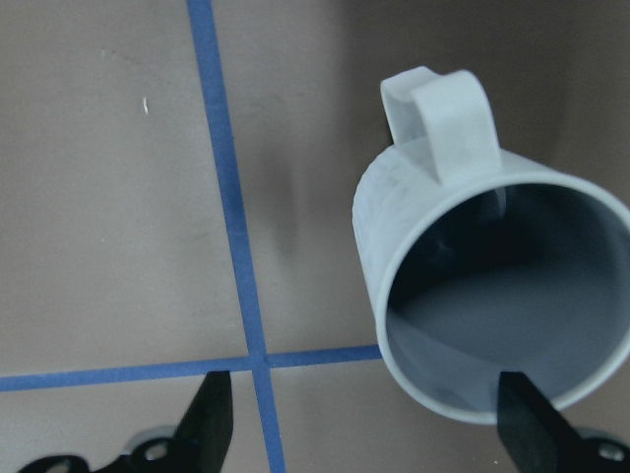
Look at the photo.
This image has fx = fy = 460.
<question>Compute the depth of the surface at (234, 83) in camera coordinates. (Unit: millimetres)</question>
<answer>Roughly 190 mm.</answer>
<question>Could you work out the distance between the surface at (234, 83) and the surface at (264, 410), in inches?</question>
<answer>Roughly 6.8 in.</answer>
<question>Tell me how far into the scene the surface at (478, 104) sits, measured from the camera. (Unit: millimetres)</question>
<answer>Roughly 139 mm.</answer>
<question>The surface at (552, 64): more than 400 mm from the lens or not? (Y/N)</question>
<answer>N.</answer>
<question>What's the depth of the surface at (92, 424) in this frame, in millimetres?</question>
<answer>Roughly 254 mm.</answer>
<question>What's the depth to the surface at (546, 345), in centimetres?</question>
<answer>Roughly 16.6 cm.</answer>
